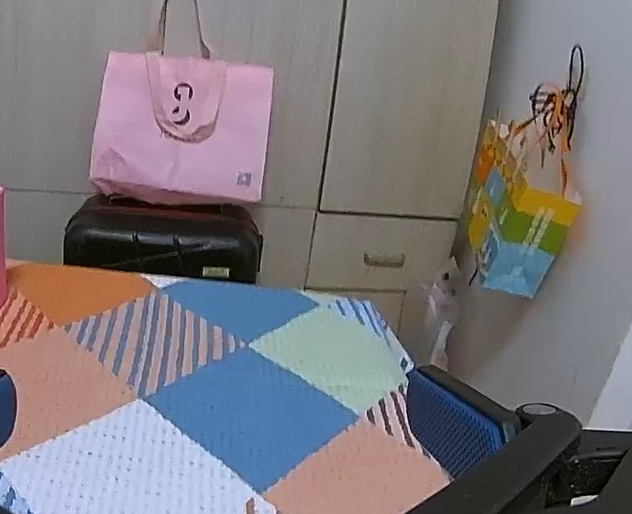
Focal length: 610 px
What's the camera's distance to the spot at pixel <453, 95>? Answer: 49.9 in.
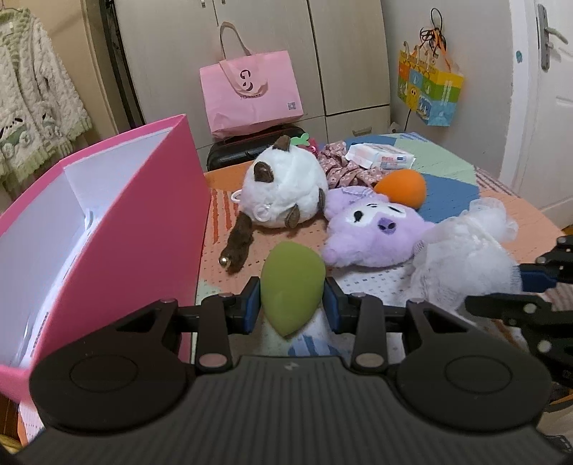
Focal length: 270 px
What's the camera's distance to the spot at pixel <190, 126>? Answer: 35.2 in.
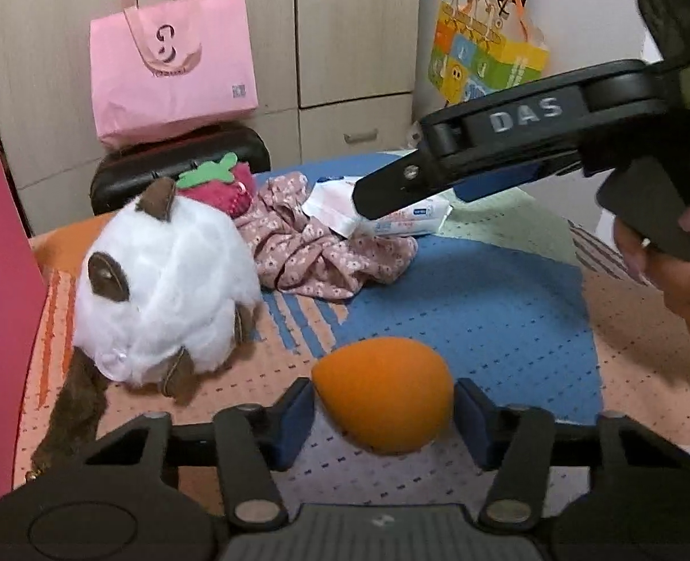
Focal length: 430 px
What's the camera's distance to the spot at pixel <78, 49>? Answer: 25.0 in.
